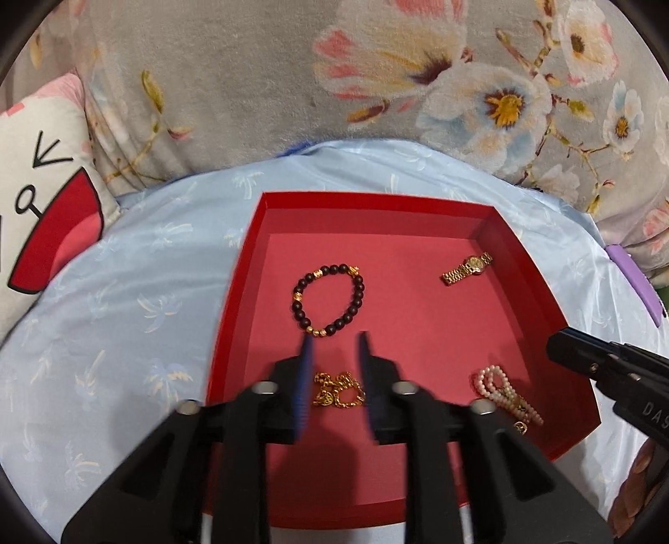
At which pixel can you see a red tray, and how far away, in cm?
[498,234], 22.8 cm

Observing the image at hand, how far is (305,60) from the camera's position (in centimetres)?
22.1

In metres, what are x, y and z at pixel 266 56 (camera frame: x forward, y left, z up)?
(0.212, 0.079, 0.248)

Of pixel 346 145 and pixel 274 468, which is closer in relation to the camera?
pixel 274 468

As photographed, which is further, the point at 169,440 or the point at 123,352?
the point at 123,352

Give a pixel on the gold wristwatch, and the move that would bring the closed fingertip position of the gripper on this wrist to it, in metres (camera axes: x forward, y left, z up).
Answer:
[466, 269], offset (0.099, -0.130, 0.037)

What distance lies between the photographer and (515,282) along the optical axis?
0.20 meters

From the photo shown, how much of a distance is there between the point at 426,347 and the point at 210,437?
15.8 centimetres

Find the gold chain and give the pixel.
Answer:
(338,391)

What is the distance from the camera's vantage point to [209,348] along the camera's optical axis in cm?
17.0

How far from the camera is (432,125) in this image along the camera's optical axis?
29.1 cm

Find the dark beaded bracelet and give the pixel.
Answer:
(328, 299)

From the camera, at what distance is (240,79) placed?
0.23 metres

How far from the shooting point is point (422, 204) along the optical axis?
0.773ft

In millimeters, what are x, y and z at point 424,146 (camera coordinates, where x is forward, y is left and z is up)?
(313, -124, 174)

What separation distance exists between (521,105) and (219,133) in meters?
0.42

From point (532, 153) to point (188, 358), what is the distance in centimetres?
52.3

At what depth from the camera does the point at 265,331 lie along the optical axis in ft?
0.59

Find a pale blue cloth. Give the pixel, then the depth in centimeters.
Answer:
[126,293], 18.9 centimeters

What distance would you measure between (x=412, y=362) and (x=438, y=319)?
4.7 cm

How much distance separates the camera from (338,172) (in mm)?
296

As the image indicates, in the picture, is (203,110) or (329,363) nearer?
(329,363)
